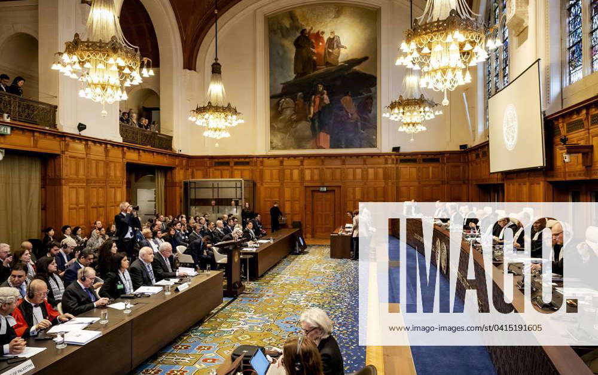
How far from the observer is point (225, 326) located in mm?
6051

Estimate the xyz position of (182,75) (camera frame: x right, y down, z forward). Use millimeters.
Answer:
(-5052, -4858, 16703)

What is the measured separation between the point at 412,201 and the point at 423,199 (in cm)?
243

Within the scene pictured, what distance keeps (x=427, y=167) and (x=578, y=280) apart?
1259 centimetres

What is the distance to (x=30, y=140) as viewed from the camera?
913 centimetres

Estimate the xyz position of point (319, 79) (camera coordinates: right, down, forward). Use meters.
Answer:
(0.89, -4.80, 17.12)

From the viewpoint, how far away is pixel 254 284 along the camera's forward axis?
866 cm

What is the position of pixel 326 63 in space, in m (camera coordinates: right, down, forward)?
(1.23, -5.47, 17.09)

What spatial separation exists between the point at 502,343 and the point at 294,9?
54.9 feet

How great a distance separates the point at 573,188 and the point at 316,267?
6323mm

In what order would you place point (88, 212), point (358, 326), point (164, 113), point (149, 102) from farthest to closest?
point (149, 102) → point (164, 113) → point (88, 212) → point (358, 326)

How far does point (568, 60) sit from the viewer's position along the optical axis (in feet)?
26.9

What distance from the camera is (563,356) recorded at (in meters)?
2.48

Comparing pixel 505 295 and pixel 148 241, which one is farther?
pixel 148 241

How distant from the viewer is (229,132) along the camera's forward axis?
57.4ft

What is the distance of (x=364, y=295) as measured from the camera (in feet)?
25.0

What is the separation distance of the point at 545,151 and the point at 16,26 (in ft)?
47.9

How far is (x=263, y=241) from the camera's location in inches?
415

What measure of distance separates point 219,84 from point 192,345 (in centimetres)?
749

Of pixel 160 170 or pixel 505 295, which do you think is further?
pixel 160 170

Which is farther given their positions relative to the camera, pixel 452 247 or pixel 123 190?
pixel 123 190

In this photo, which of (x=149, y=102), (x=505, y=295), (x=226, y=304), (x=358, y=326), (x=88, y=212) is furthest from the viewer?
(x=149, y=102)

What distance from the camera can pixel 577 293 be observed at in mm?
3621
